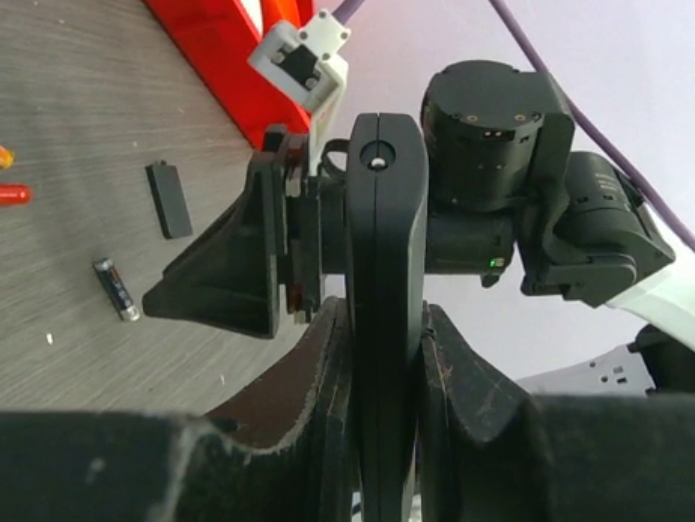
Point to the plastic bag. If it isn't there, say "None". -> None
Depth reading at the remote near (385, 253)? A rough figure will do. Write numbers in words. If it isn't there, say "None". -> ten centimetres
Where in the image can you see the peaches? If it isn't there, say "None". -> None
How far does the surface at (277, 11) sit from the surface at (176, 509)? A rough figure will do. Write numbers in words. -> seventy-three centimetres
